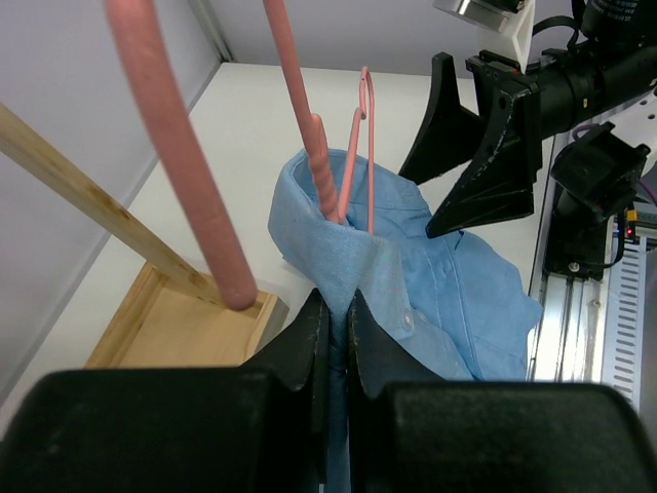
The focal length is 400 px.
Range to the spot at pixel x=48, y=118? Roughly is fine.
62 cm
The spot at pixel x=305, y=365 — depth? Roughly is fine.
8 cm
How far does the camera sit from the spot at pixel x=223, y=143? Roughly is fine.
79 cm
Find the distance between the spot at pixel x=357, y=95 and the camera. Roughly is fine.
78 cm
